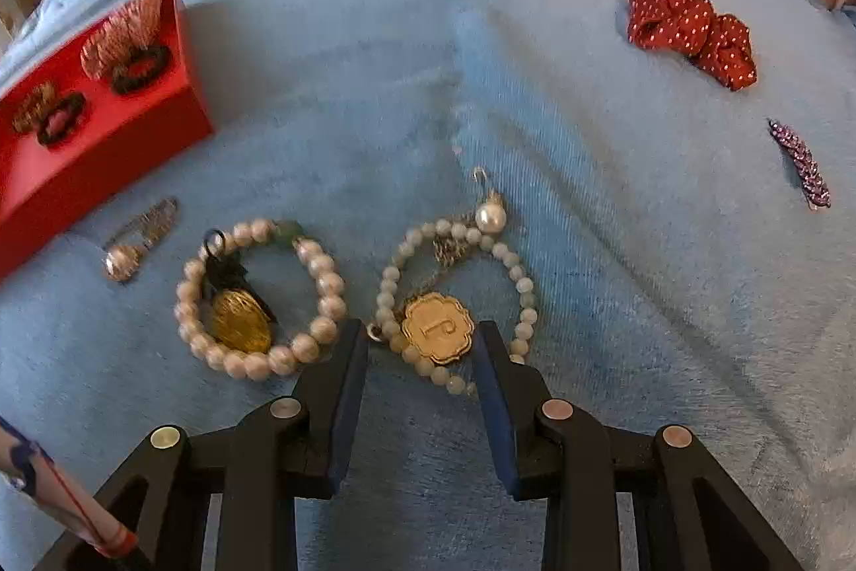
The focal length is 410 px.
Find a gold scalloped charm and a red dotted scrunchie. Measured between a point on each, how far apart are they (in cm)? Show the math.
Gold scalloped charm: at (438, 329), depth: about 13.1 cm
Red dotted scrunchie: at (692, 34), depth: about 17.2 cm
Gap in the image plane: about 20.7 cm
Depth gap = 17.2 - 13.1 = 4.1 cm
Total distance = sqrt(gap in the image plane^2 + depth gap^2) = sqrt(20.7^2 + 4.1^2) = 21.1 cm
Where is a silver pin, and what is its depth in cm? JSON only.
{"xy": [139, 232], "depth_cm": 16.7}
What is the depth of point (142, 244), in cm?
16.3
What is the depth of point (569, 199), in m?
0.153
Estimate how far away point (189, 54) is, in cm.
23.0
